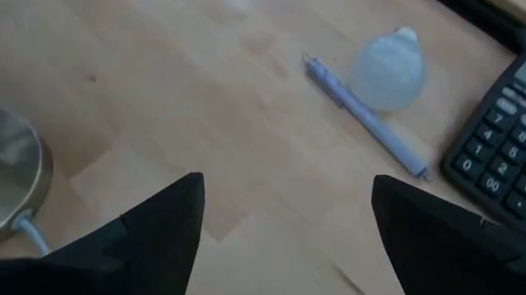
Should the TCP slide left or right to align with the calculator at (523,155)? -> Right.
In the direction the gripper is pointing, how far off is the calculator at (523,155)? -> 15.8 centimeters.
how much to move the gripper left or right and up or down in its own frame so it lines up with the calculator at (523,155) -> Right by 20.2 centimeters; down by 6.7 centimeters.
